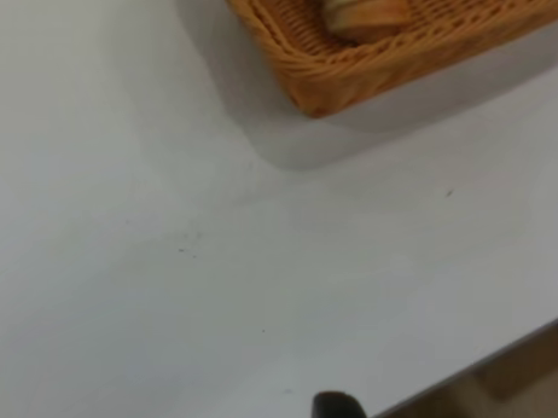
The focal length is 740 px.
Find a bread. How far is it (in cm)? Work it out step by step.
Location: (362, 3)
Opposite edges: (321, 10), (410, 10)
Size in the image = 410 − 321 = 89 px
Actual size ≈ 6.0 cm
Depth = focal length × actual size / size in the image = 740 × 6.0 / 89 = 49.9 cm
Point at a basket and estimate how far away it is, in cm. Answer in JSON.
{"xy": [384, 69], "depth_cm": 44.5}
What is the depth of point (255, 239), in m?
0.474
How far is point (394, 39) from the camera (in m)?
0.435
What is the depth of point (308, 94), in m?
0.465
